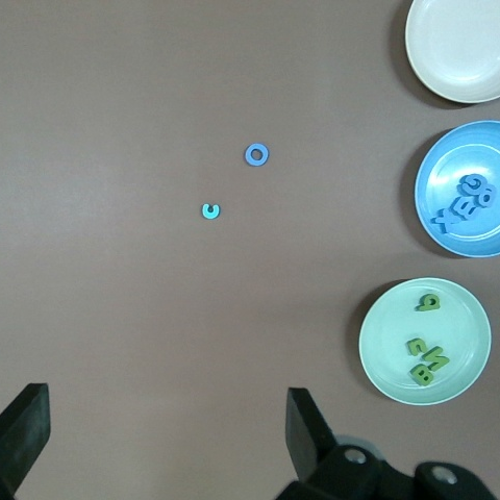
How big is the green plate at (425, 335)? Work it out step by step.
True size ≈ 19.4 cm
Opposite edges: (359, 341), (490, 341)
Size in pixels = 490 − 359 = 131 px
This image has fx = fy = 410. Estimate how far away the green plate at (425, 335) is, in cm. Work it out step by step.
Distance = focal length × true size ÷ size in pixels = 410 × 19.4 ÷ 131 = 60.7 cm
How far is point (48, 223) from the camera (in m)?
0.627
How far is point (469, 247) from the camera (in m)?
0.599
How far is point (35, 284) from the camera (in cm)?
63.6
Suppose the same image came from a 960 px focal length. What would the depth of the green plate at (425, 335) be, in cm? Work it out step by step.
Distance = focal length × true size ÷ size in pixels = 960 × 19.4 ÷ 131 = 142.2 cm
